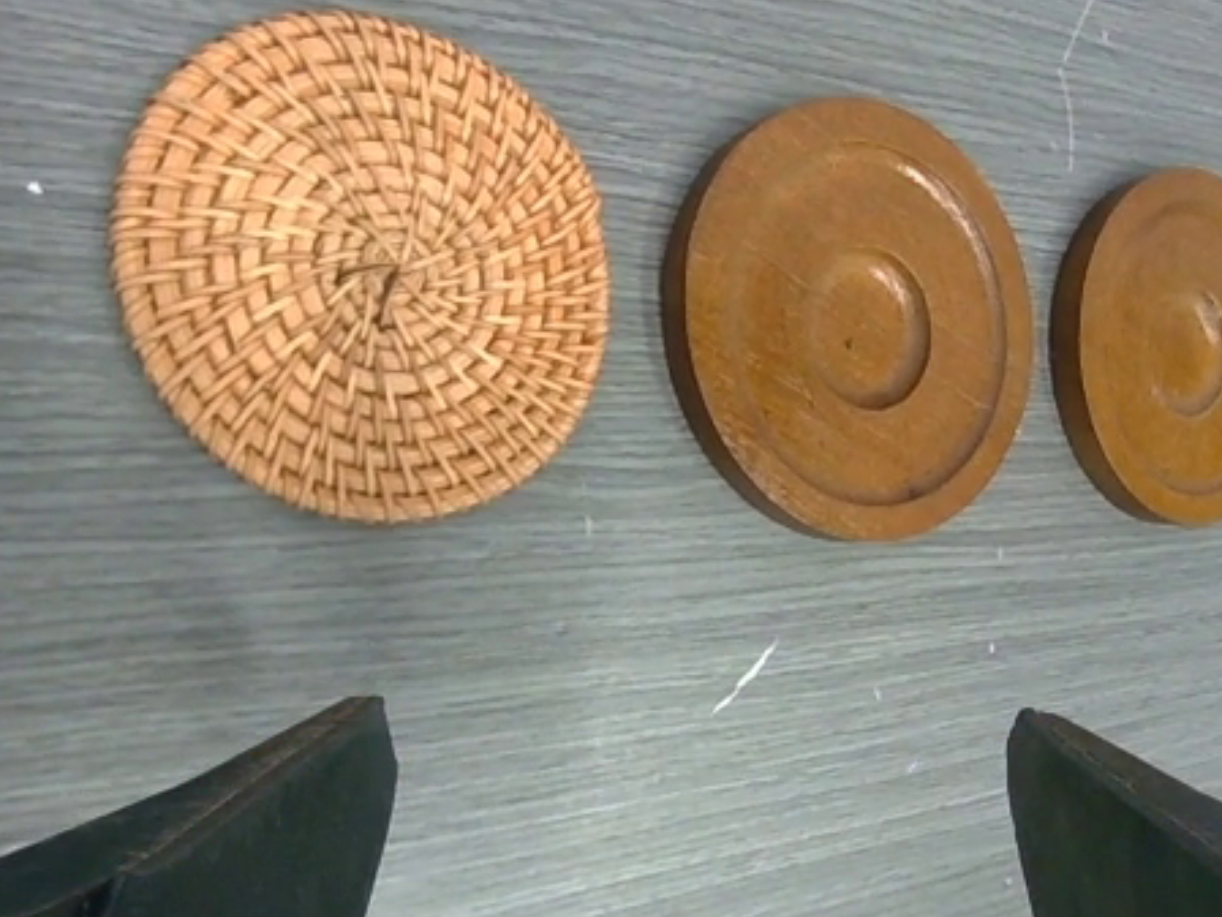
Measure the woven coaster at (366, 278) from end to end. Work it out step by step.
Physical span ≈ 9.8 cm
Edge pixels: (360, 17), (360, 518)
Span in the image = 518 - 17 = 501 px
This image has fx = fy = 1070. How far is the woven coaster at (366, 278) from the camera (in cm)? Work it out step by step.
Distance = focal length * physical span / span in the image = 1070 * 9.8 / 501 = 20.9 cm
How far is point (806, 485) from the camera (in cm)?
25.7
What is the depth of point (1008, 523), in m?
0.307
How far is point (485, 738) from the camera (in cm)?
23.2
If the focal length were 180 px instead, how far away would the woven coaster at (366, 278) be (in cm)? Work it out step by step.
Distance = focal length * physical span / span in the image = 180 * 9.8 / 501 = 3.5 cm
